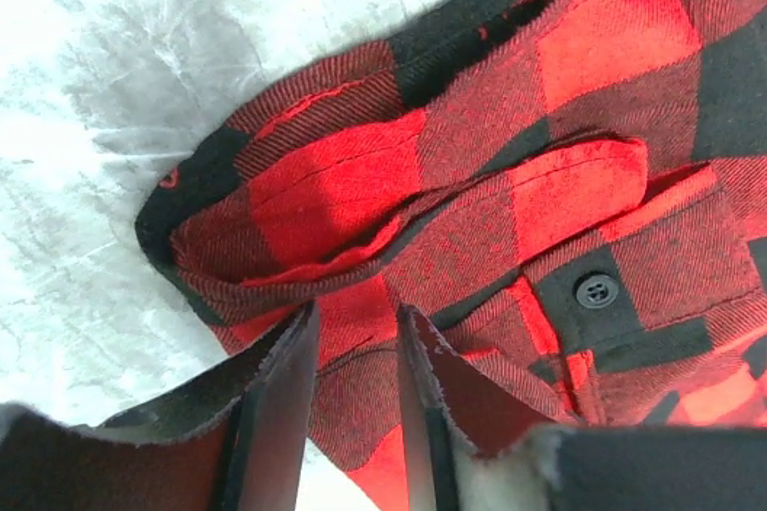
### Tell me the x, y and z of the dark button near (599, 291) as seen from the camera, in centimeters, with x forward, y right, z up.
[17.4, 6.9, -1.4]

